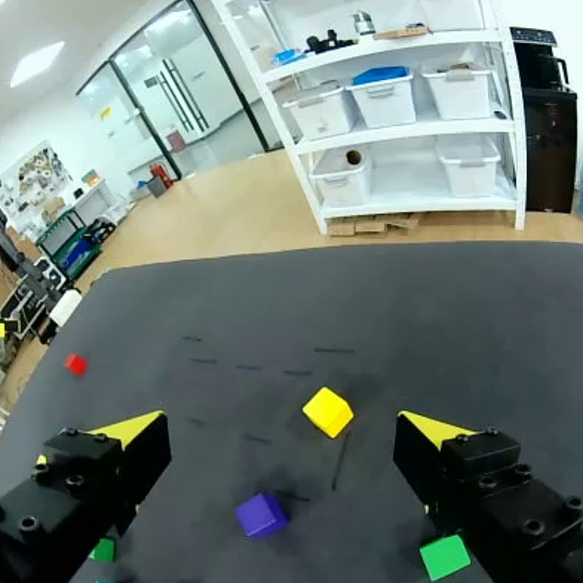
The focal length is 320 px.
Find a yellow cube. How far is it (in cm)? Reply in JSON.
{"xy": [328, 410], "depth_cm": 26.4}
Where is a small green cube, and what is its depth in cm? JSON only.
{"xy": [442, 555], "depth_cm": 15.1}
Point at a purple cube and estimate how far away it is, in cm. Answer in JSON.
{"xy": [261, 516], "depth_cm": 21.5}
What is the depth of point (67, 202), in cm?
355.4
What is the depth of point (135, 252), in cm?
289.3
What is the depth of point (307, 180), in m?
1.564
